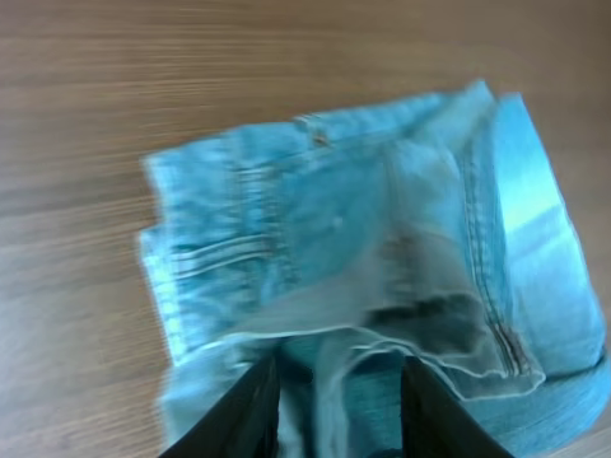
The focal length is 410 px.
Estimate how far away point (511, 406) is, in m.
0.219
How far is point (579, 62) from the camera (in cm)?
38.1
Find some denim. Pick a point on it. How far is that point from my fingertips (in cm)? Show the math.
Where the fingertips would meet: pixel (338, 376), depth ~ 9.5 cm
Denim: pixel (360, 242), depth ~ 24.4 cm
Ahead = object depth - fingertip depth = 24.4 - 9.5 = 14.9 cm
Right of the fingertips ~ 1.1 cm
Down from the fingertips ~ -2.6 cm
Distance = sqrt(ahead**2 + right**2 + down**2) = sqrt(14.9**2 + 1.1**2 + (-2.6)**2) = 15.2 cm
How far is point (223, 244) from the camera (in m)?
0.205
